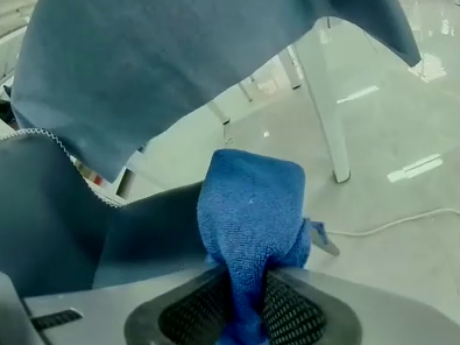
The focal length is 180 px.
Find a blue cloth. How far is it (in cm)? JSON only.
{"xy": [254, 230], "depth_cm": 9.8}
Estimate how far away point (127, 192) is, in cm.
153.5
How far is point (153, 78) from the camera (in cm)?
26.2
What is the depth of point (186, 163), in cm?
116.2
